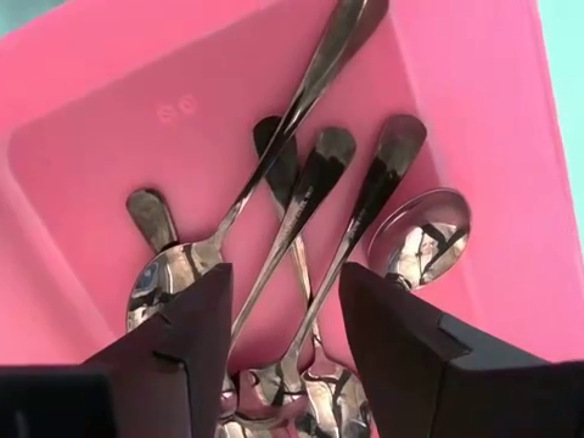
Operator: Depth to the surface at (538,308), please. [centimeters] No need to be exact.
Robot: 18
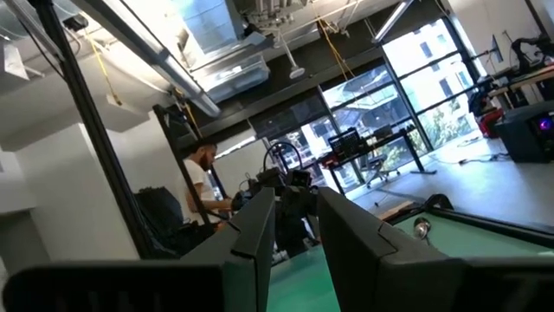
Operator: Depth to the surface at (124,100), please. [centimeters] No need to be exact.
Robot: 356
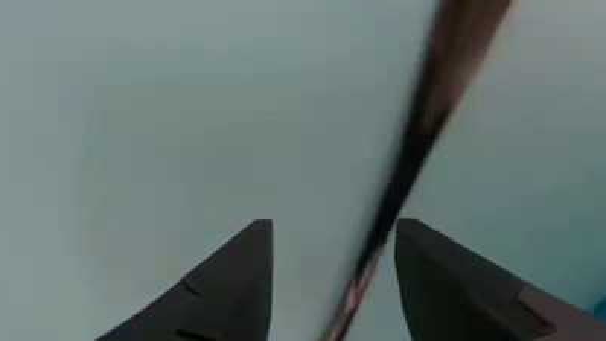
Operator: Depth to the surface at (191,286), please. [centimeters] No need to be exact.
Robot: 7
